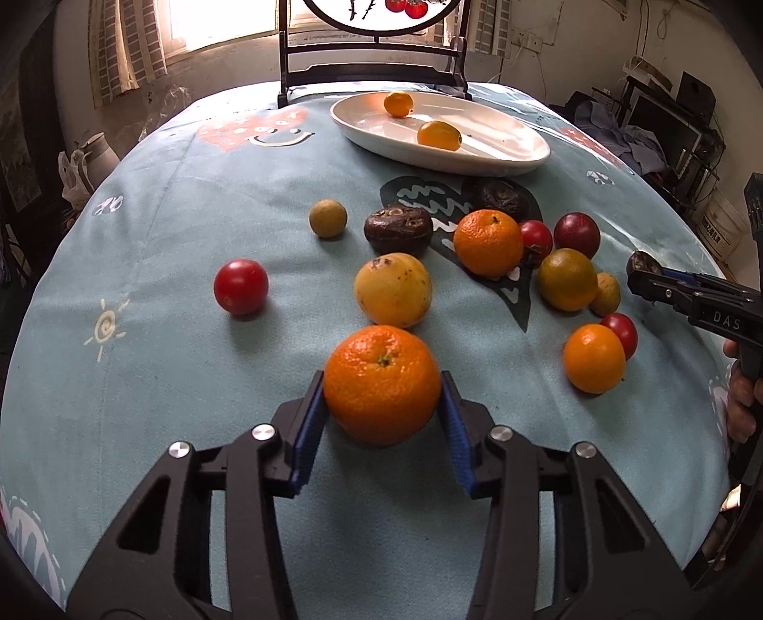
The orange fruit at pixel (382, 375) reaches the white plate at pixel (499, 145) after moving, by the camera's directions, 14.7 cm to the right, 22.1 cm up and 21.2 cm forward.
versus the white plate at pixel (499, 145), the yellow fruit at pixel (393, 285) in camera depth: closer
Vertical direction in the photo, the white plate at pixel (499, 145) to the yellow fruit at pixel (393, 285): down.
